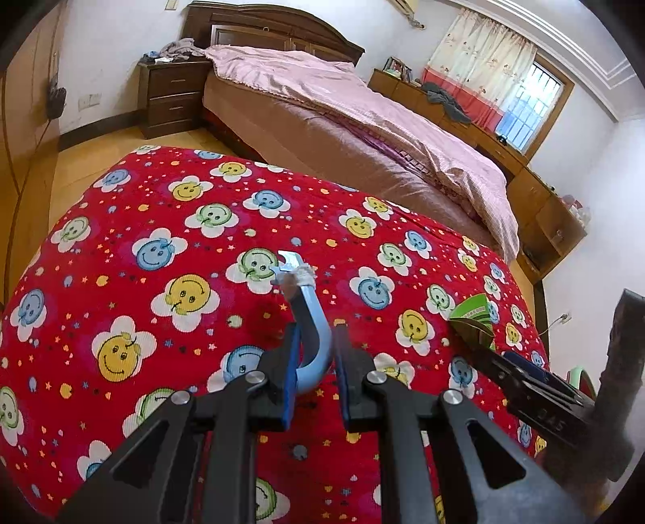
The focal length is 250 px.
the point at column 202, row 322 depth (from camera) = 0.127 meters
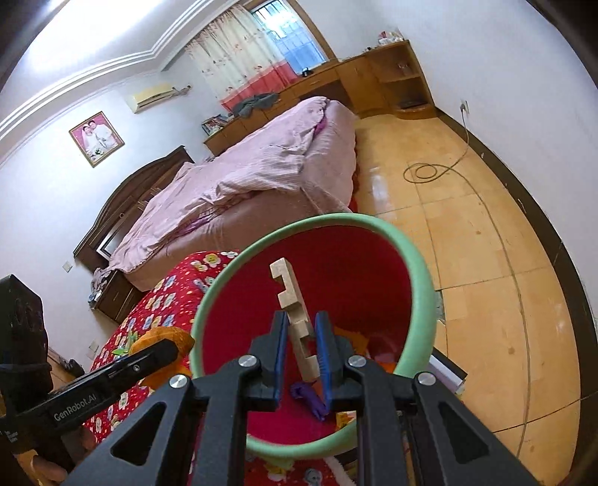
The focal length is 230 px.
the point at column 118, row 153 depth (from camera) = 1.879 meters
